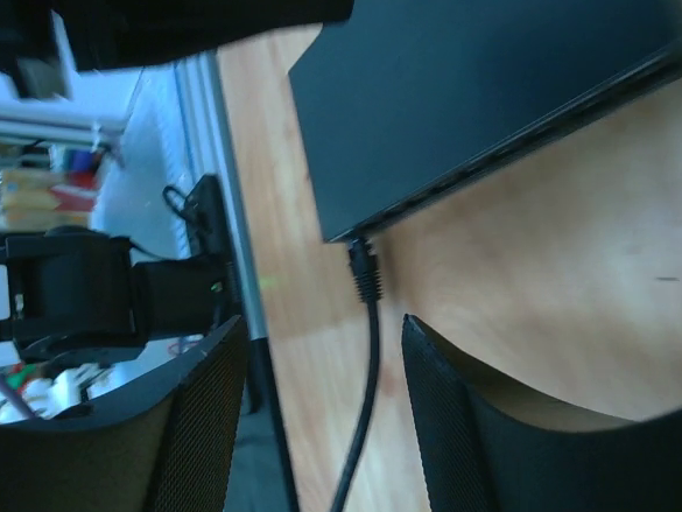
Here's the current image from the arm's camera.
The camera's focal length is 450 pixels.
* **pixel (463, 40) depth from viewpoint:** 158 mm
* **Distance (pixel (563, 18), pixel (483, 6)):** 30 mm
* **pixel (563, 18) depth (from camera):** 131 mm
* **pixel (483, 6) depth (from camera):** 151 mm
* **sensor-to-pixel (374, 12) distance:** 191 mm
